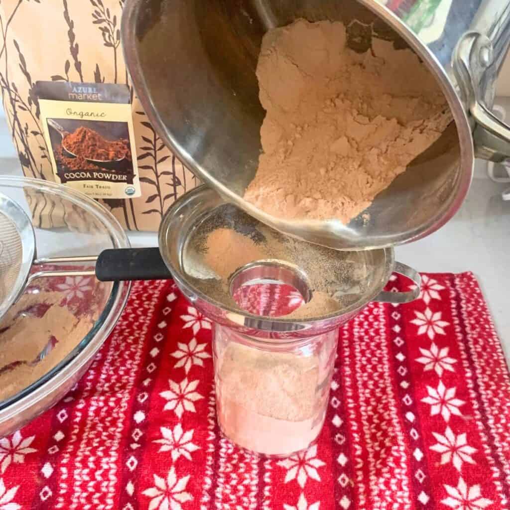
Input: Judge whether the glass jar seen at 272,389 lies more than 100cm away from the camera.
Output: No.
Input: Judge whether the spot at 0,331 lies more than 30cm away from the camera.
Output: Yes.
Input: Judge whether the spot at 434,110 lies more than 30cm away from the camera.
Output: Yes.
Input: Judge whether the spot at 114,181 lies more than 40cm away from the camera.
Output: Yes.
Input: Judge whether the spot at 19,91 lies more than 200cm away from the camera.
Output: No.
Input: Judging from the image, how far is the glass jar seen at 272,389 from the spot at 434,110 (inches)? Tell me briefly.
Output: distance from the glass jar seen at 272,389 to the spot at 434,110 is roughly 8.4in
